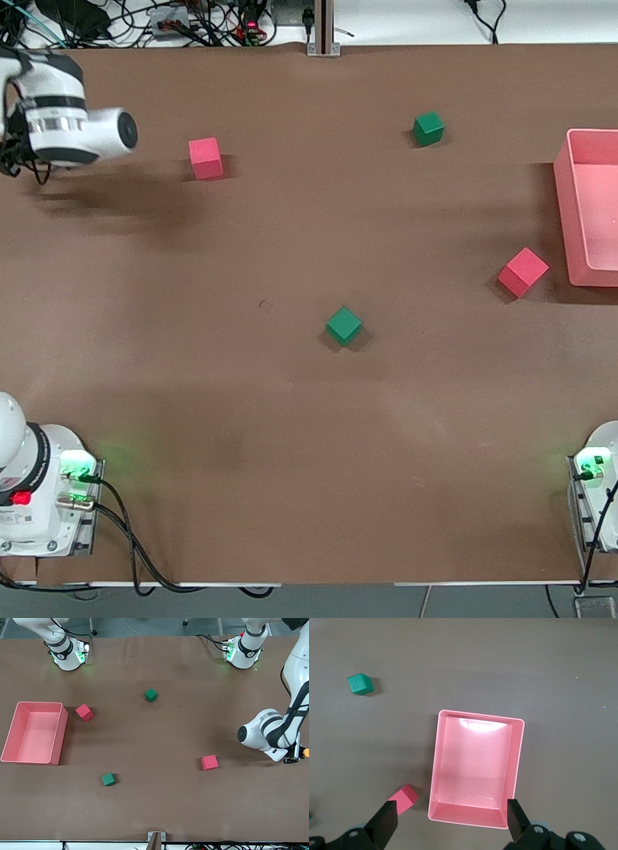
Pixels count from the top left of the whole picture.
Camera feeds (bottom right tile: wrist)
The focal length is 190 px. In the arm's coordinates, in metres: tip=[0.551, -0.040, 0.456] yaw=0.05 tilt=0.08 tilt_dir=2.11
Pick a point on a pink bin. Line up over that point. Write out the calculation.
Pink bin: at (517, 758)
Where the gripper would land: (465, 746)
Offset right in the image: about 0.150 m
Offset up in the image: about -0.026 m
Image right, in the arm's axes = (cos(yaw), sin(yaw)) = (cos(0.05), sin(0.05)) = (0.999, 0.050)
Image up, in the arm's axes = (-sin(yaw), cos(yaw)) = (-0.050, 0.999)
Move = offset right * image right + offset up * image up = 0.150 * (0.999, 0.050) + (-0.026) * (-0.050, 0.999) = (0.151, -0.018) m
Goal = tip + move = (0.551, -0.040) + (0.151, -0.018) = (0.702, -0.058) m
Distance to move = sqrt(0.151^2 + (-0.018)^2) = 0.152 m
Lined up before moving (within 0.02 m)? 0.152 >= 0.02, so no
